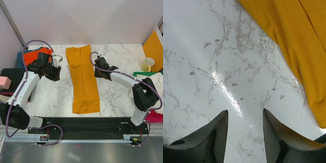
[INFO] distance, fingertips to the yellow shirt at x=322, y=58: 234 mm
